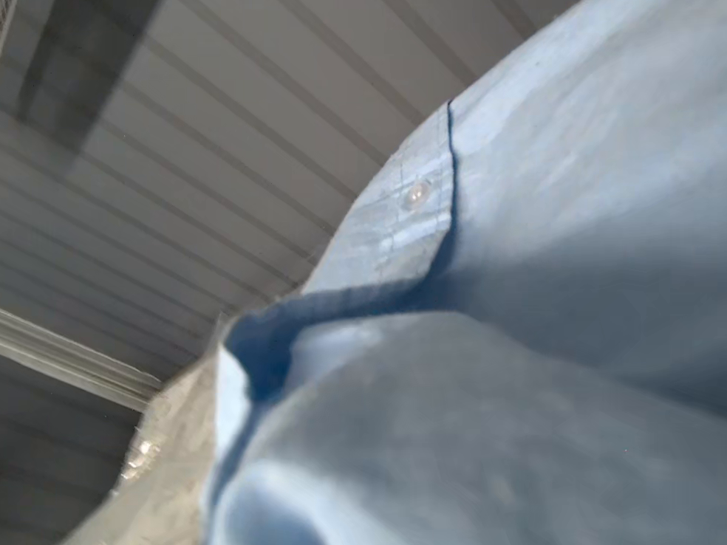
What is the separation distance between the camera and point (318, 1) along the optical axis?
0.38 meters

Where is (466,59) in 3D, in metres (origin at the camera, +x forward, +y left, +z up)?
(0.394, -0.083, 0.160)

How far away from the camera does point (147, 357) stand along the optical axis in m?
0.84

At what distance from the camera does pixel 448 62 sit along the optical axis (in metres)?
0.40

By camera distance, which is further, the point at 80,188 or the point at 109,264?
the point at 109,264

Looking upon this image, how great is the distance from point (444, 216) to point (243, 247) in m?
0.48

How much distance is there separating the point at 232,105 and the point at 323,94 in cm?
8.7

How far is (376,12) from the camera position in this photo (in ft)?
1.23

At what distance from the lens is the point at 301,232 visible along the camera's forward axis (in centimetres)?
56.7

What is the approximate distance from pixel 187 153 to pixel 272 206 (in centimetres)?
9.9

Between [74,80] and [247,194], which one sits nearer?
[74,80]

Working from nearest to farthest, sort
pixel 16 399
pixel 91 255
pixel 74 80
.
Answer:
1. pixel 74 80
2. pixel 91 255
3. pixel 16 399

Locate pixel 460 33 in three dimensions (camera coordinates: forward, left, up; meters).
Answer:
(0.380, -0.075, 0.174)

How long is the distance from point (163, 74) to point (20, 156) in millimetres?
218

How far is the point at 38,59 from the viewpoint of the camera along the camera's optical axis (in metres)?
0.44

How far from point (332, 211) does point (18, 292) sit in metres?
0.52

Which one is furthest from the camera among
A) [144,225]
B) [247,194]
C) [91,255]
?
[91,255]

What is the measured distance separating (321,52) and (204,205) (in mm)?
230

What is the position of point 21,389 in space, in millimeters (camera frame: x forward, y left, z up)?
(779, 530, -168)

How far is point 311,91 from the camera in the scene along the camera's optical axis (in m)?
0.43

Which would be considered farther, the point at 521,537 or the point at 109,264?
the point at 109,264

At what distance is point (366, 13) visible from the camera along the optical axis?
1.235 feet

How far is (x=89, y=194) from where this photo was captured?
0.56 m
